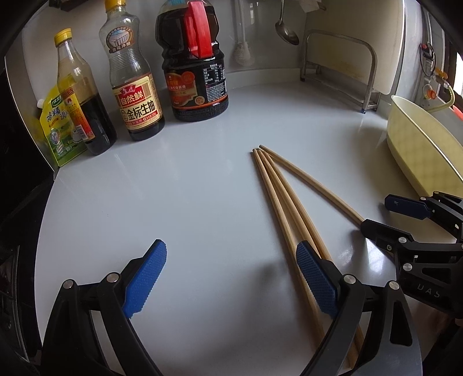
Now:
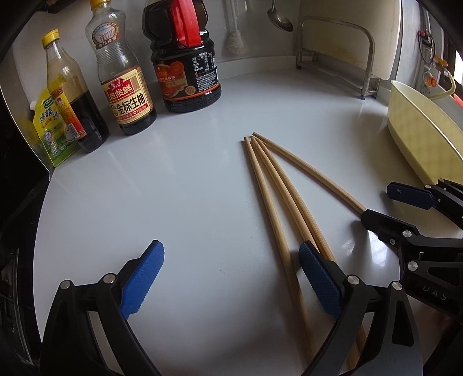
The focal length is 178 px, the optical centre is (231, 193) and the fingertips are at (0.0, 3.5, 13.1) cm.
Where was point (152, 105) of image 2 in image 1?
[161, 113]
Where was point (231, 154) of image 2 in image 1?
[239, 163]
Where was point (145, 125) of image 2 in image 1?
[154, 131]
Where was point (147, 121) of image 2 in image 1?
[155, 128]
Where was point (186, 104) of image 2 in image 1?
[195, 114]
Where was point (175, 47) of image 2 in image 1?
[186, 57]
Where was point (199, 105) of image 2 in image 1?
[207, 115]
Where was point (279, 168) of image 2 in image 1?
[283, 179]
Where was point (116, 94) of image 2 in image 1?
[127, 99]
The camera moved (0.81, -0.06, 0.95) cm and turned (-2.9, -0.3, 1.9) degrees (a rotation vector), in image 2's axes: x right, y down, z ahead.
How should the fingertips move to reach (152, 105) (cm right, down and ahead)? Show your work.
In image 1: (161, 113)
Lens distortion: too large to triangulate
Estimated depth ≈ 23.7 cm
Right of the camera ≈ -12.5 cm
Down from the camera ≈ -13.9 cm
Offset = (right, down, depth) − fingertips = (-12.5, -13.9, 23.7) − (0.0, 3.5, 13.1) = (-12.5, -17.4, 10.6) cm
If I closed now, would that point be between the fingertips? no
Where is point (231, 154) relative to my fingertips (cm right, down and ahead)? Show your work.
In image 1: (239, 163)
Lens distortion: small
Without the rotation = (239, 163) rotated by (2.9, 0.3, -1.9) degrees = (239, 153)
Disparity in x = 239 − 231 = 8 px, too small to triangulate
Estimated depth ≈ 18.4 cm
Right of the camera = (x − centre x) × depth ÷ focal length = (231 − 231) × 18.4 ÷ 178 = 0.0 cm
Down from the camera = (y − centre y) × depth ÷ focal length = (154 − 193) × 18.4 ÷ 178 = -4.0 cm
Offset = (right, down, depth) − fingertips = (0.0, -4.0, 18.4) − (0.0, 3.5, 13.1) = (0.0, -7.5, 5.3) cm
If I closed now, would that point be between the fingertips? no
